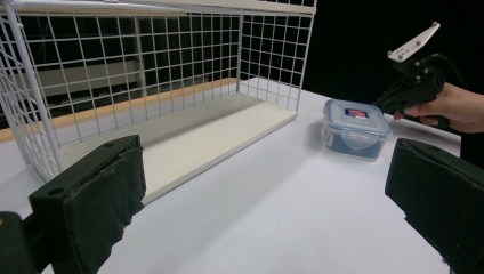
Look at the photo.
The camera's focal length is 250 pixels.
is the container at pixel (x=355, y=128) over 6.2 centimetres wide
Yes
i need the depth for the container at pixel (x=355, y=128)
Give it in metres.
About 0.358 metres
